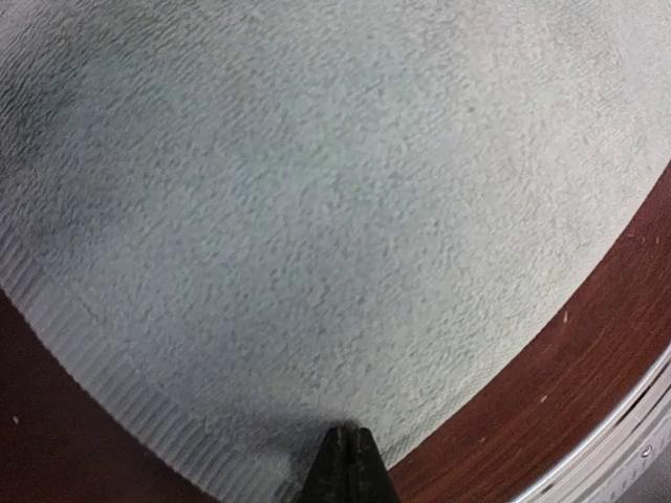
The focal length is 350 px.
From where the picture was taken, point (412, 324) is about 90 mm away.
Measured from the camera, the farther of point (57, 322) and point (483, 456) is point (483, 456).
The camera sees point (463, 365) at a depth of 97 mm.
The depth of point (154, 467) is 85 mm.
The camera sees point (106, 413) at a depth of 78 mm.
Taking depth into account, point (412, 324) and point (154, 467) are 90 mm apart.
Point (432, 352) is at a depth of 93 mm.
